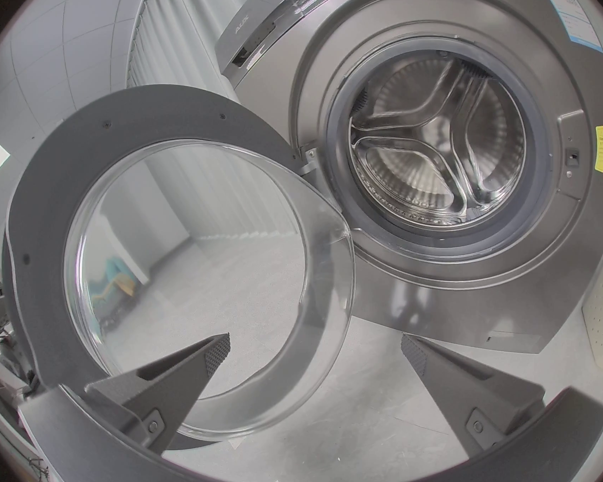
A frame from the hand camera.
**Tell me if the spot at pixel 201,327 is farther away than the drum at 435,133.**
yes

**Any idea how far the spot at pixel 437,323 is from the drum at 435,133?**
around 18.1 inches

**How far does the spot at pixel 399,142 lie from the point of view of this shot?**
around 16.9 inches

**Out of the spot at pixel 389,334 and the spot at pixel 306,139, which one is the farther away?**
the spot at pixel 389,334

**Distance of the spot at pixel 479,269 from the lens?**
around 7.6 inches

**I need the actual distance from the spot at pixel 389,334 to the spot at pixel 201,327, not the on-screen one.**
around 37.9 inches

